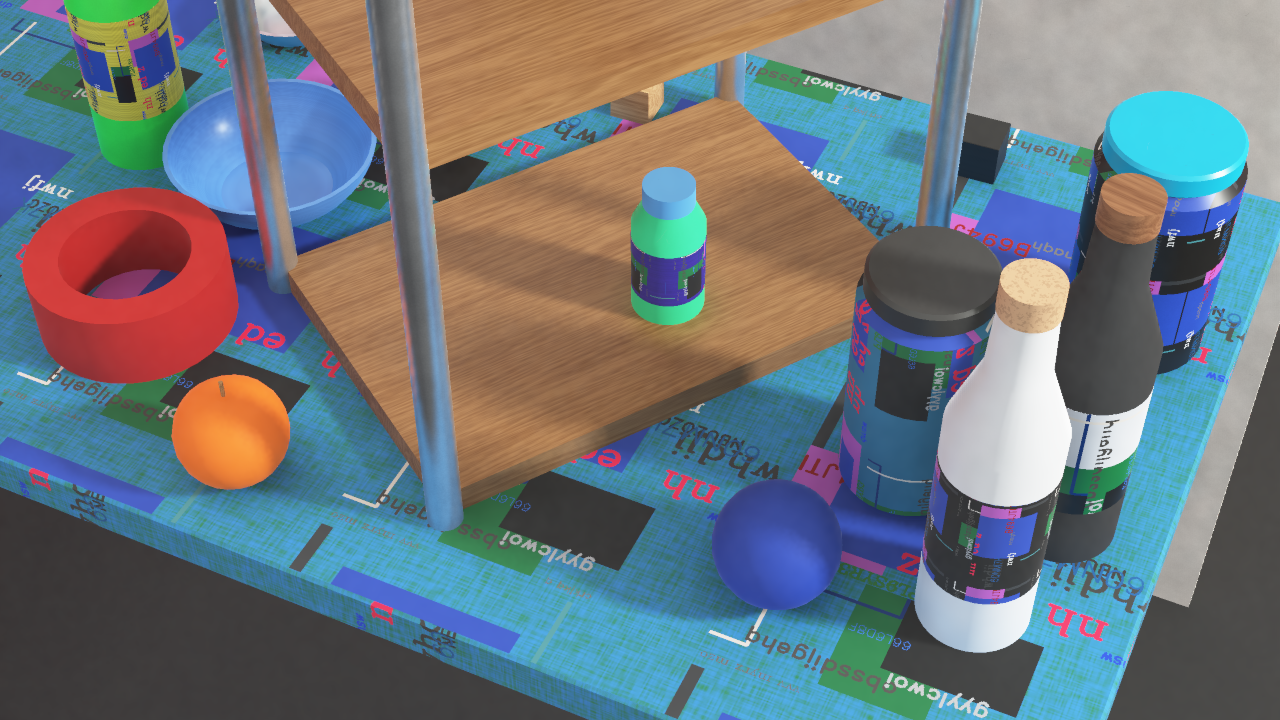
Which one is deeper in the image, the bowl located at <307, 148> or the jar located at <911, 358>? -> the bowl
Which is nearer to the camera, would you say: the spot at pixel <57, 351> or the bottle located at <998, 472>? -> the bottle located at <998, 472>
Camera distance of the spot at pixel <809, 544>? Round it. -> 1.00 m
i need the depth for the spot at pixel <255, 457>
Round it. -> 1.07 m
The bottle located at <998, 472> and the jar located at <911, 358>: distance? Round it. -> 0.09 m
